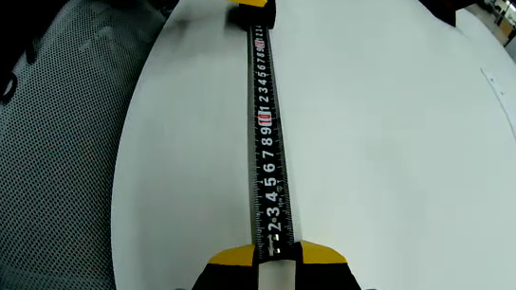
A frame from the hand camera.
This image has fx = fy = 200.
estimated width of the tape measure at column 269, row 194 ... 2 cm.
